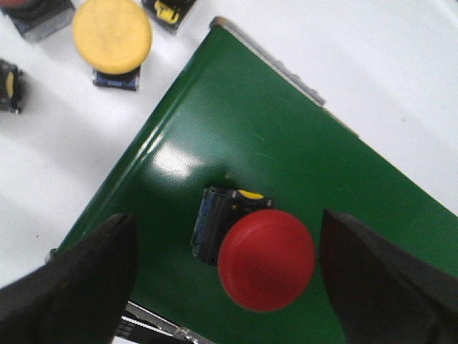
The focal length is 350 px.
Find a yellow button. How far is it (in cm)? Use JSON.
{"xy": [111, 29], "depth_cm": 17.5}
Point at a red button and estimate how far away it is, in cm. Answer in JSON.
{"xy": [266, 259], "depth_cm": 14.4}
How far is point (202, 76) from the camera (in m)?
0.193
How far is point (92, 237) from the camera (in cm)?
9.6
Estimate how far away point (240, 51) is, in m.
0.196
